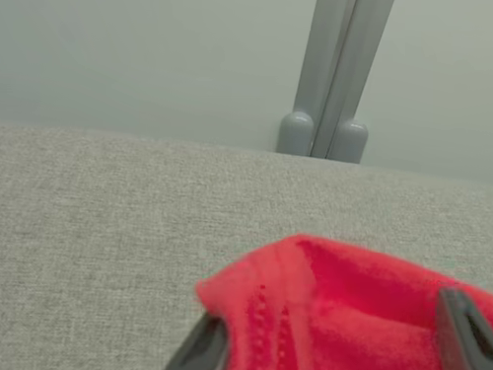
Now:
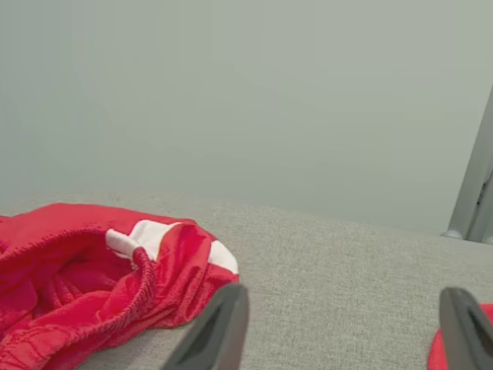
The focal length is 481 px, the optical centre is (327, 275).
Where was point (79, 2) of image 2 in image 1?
out of view
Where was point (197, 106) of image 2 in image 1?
out of view
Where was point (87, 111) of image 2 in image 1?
out of view
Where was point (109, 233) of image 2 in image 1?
out of view
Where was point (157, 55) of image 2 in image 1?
out of view
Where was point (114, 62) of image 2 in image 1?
out of view
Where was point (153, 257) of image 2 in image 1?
out of view
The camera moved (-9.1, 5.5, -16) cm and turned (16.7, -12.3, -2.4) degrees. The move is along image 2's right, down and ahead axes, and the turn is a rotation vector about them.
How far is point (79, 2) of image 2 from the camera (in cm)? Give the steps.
Same point in image 1: out of view, so can't triangulate
Depth ≈ 60.5 cm
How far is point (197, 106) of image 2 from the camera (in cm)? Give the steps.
Same point in image 1: out of view, so can't triangulate
Depth ≈ 66.5 cm
